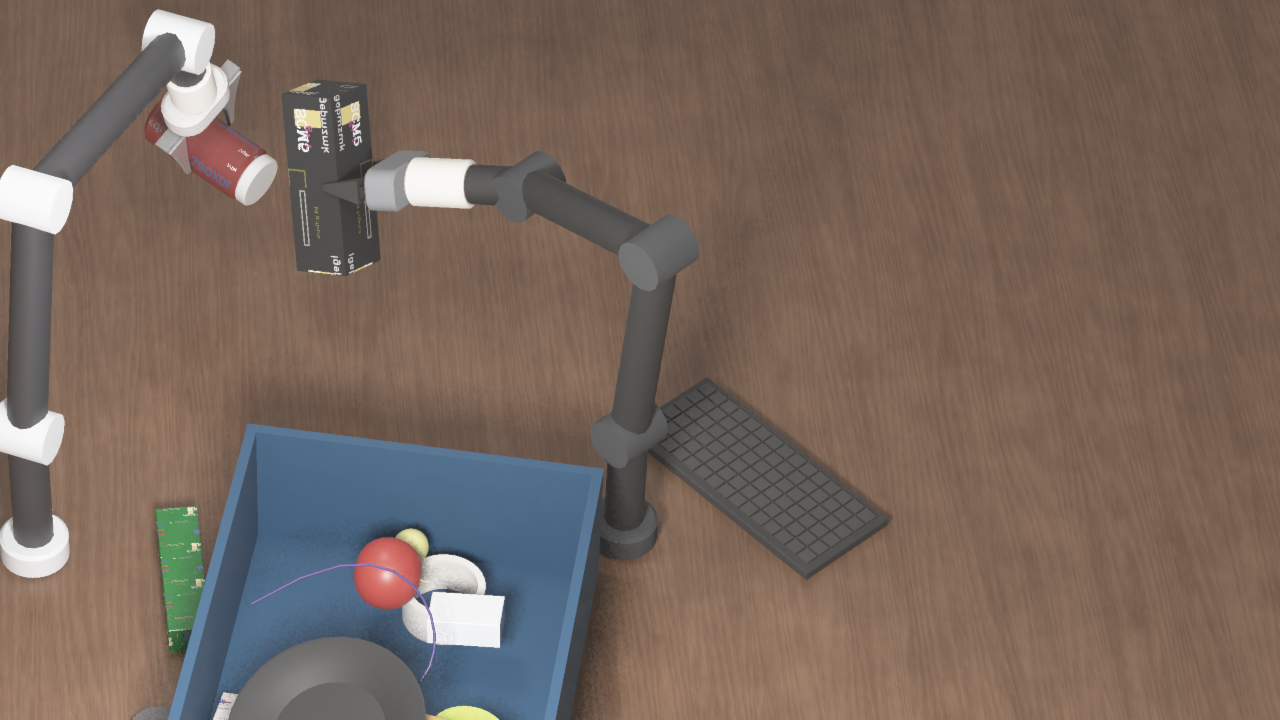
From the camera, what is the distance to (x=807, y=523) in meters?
5.409

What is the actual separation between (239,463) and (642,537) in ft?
1.549

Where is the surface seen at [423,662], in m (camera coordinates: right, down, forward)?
(-0.240, 0.335, 5.255)

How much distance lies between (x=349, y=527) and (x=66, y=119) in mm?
800

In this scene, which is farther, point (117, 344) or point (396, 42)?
point (396, 42)

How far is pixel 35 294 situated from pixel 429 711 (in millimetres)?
631

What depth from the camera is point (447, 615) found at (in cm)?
519.1

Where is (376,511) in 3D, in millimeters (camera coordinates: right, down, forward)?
(-296, 170, 5327)

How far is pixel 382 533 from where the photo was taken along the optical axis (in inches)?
210.68

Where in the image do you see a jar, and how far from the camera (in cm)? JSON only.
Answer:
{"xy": [222, 158], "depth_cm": 551.8}

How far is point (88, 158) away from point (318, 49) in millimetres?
923

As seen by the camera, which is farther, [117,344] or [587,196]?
[117,344]

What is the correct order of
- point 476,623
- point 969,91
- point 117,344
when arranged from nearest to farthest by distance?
point 476,623, point 117,344, point 969,91

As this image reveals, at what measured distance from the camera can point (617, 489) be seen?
5.319 meters

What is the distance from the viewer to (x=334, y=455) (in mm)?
5271

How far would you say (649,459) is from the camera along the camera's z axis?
549.3cm

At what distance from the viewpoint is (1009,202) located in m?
5.827

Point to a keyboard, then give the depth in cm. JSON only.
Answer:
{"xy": [762, 480], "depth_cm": 545.4}

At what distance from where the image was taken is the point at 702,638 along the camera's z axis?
530.2cm
